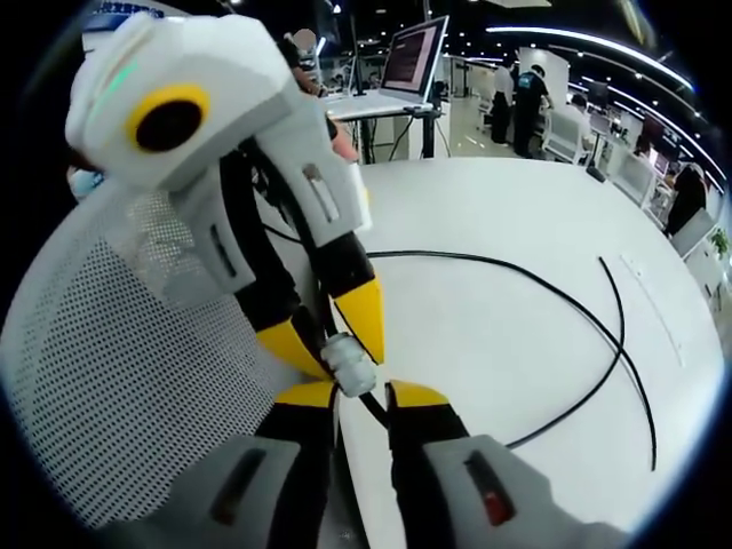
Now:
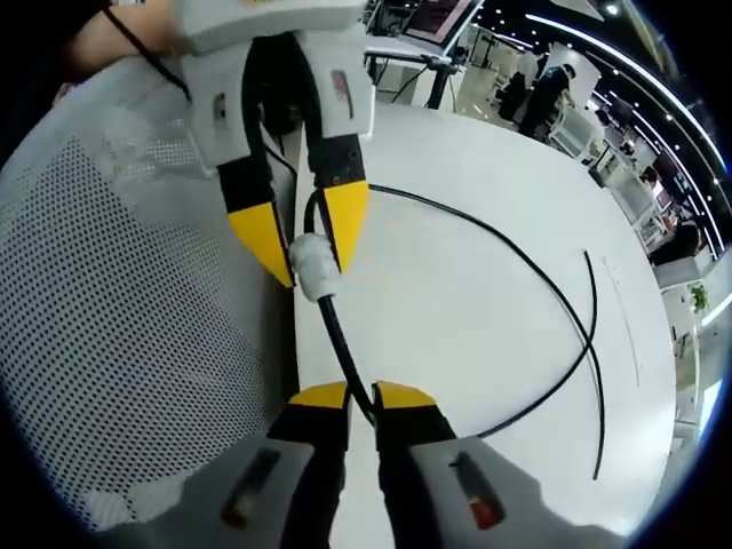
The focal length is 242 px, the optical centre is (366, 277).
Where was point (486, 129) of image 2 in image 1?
[482, 164]
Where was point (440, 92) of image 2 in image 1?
[431, 138]
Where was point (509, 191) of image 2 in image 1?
[514, 221]
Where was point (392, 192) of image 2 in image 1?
[405, 254]
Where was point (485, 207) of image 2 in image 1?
[494, 244]
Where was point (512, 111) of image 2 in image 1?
[503, 132]
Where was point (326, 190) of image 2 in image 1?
moved
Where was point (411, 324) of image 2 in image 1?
[442, 371]
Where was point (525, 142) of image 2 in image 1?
[520, 164]
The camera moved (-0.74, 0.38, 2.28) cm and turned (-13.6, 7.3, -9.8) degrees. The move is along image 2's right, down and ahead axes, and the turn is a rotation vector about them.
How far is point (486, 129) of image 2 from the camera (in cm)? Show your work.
Match in image 1: (482, 164)
Lens distortion: too large to triangulate
Depth by eye ≈ 47.3 cm
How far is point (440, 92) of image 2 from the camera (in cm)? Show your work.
Match in image 1: (431, 138)
Lens distortion: too large to triangulate
Depth by eye ≈ 52.7 cm
